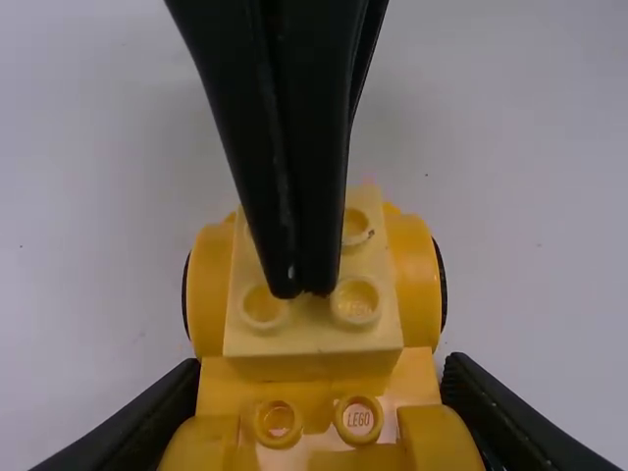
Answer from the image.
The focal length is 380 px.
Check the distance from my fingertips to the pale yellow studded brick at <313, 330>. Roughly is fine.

The separation between the fingertips and the pale yellow studded brick at <313, 330> measures 3 cm.

